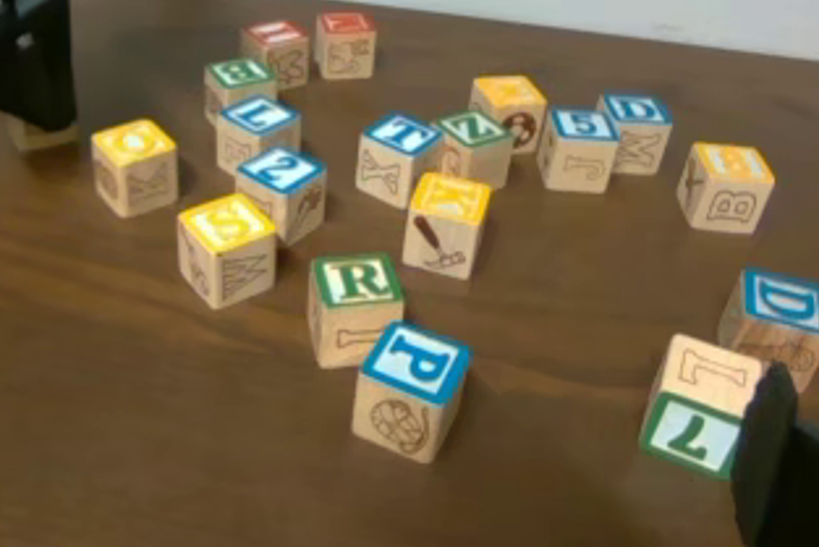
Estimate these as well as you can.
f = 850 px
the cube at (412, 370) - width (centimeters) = 3.2
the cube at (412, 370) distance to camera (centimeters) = 27.8
